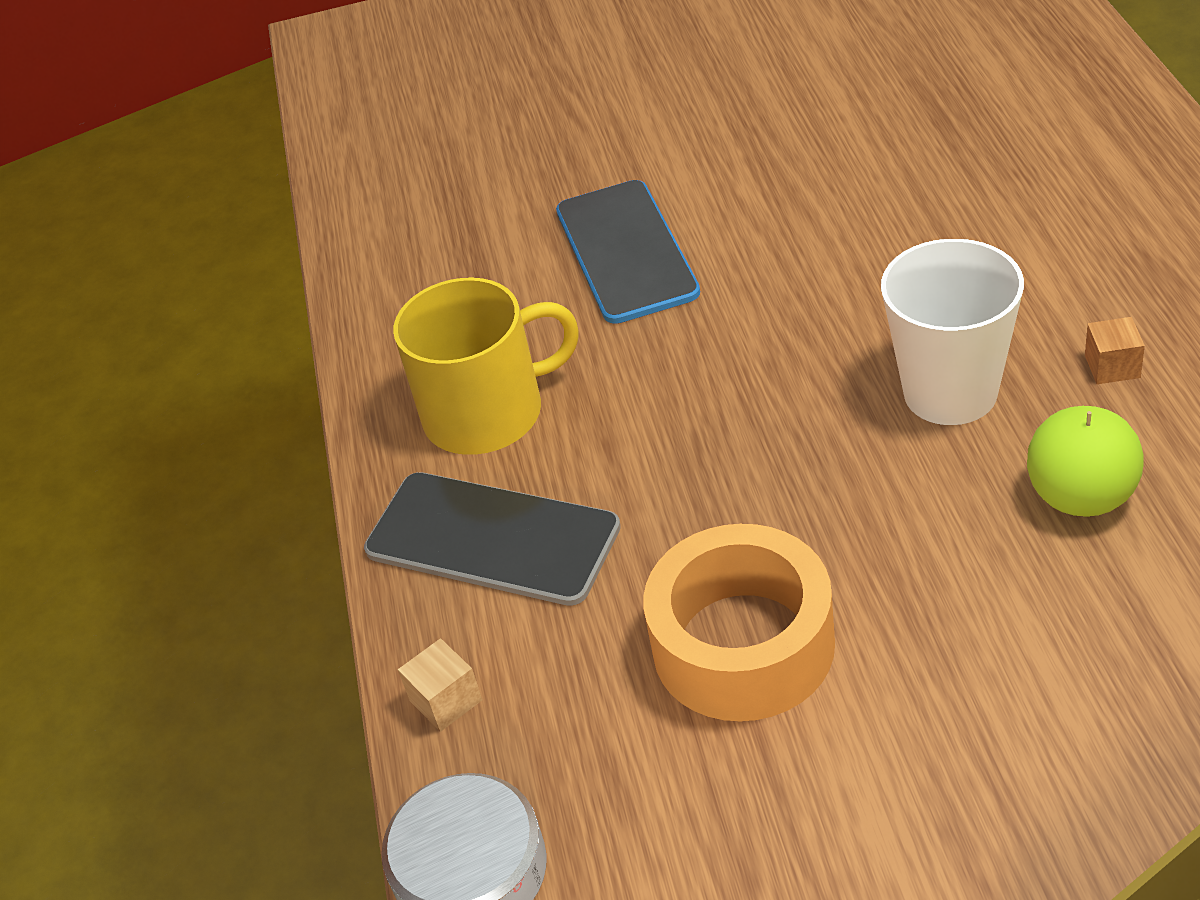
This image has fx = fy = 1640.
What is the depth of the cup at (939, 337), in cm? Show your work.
Real size ≈ 11.8 cm
Edges: (920, 417), (963, 239)
Apparent size = sqrt((963 - 920)^2 + (417 - 239)^2) = 183 px
Distance from the camera = focal length * real size / apparent size = 1640 * 11.8 / 183 = 105.7 cm
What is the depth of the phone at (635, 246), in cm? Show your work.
Real size ≈ 7.5 cm
Edges: (583, 270), (670, 231)
Apparent size = sqrt((670 - 583)^2 + (270 - 231)^2) = 95 px
Distance from the camera = focal length * real size / apparent size = 1640 * 7.5 / 95 = 129.5 cm
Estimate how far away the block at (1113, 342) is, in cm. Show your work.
Real size ≈ 3.9 cm
Edges: (1110, 320), (1119, 380)
Apparent size = sqrt((1119 - 1110)^2 + (380 - 320)^2) = 61 px
Distance from the camera = focal length * real size / apparent size = 1640 * 3.9 / 61 = 104.9 cm
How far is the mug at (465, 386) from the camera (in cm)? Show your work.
Real size ≈ 11.8 cm
Edges: (444, 449), (502, 285)
Apparent size = sqrt((502 - 444)^2 + (449 - 285)^2) = 174 px
Distance from the camera = focal length * real size / apparent size = 1640 * 11.8 / 174 = 111.2 cm
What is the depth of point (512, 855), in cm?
86.0
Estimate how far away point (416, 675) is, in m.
0.956
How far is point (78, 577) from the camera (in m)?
2.381
